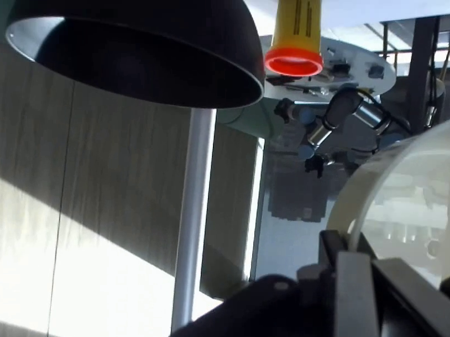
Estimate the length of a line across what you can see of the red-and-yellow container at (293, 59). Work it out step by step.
Real size ≈ 4.1 cm
Edges: (272, 38), (320, 38)
Size in pixels = 320 - 272 = 48 px
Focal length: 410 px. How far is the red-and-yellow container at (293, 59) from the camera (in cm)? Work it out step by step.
Distance from the camera = focal length * real size / size in pixels = 410 * 4.1 / 48 = 35.0 cm
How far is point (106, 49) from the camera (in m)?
0.340
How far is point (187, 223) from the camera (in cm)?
41.3
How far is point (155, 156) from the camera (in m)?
2.700
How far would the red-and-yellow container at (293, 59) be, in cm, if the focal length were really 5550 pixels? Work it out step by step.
Distance from the camera = focal length * real size / size in pixels = 5550 * 4.1 / 48 = 474.1 cm
